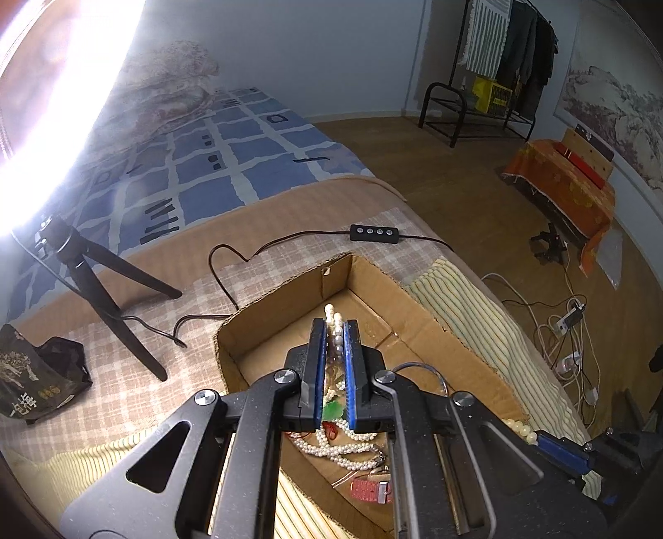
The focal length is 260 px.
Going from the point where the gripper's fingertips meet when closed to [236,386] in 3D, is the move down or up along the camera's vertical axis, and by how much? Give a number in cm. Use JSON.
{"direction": "down", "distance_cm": 7.1}

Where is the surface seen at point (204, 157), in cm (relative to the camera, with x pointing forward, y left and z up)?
(53.9, 31.7, 26.0)

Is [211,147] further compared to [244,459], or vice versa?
[211,147]

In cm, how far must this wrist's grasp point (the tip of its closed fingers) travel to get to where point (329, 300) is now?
15.8

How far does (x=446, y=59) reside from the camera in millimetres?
1416

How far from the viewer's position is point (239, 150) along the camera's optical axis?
1.840 feet

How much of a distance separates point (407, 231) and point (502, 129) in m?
2.766

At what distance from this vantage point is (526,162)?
105.5 centimetres

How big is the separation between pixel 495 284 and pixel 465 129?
1.570 m

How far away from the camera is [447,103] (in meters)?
1.358

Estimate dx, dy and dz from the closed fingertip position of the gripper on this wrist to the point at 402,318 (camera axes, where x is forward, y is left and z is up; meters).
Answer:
(0.118, -0.071, -0.022)

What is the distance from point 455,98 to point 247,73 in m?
1.558

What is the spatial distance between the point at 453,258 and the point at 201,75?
89.5 centimetres

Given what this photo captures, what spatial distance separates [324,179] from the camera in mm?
477

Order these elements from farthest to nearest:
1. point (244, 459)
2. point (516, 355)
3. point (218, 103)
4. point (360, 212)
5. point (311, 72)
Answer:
point (311, 72) → point (218, 103) → point (360, 212) → point (516, 355) → point (244, 459)

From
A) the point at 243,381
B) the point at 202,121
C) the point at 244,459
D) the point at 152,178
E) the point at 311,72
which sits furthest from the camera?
the point at 311,72

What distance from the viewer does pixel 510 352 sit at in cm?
24.8

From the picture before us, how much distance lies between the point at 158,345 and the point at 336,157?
19.61 inches

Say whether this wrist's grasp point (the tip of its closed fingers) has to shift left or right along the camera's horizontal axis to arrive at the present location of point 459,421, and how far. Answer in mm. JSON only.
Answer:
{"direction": "right", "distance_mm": 36}

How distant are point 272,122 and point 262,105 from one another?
0.211m

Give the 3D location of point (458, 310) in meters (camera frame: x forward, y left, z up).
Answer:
(0.283, -0.154, -0.059)

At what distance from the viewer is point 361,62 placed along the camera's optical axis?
4.161 ft

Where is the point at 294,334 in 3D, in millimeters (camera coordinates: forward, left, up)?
(259, 40, -76)

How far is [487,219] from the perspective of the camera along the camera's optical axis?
964 mm

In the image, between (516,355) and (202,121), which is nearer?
(516,355)

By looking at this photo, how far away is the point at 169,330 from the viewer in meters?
0.254

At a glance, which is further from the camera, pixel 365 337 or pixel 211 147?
pixel 211 147
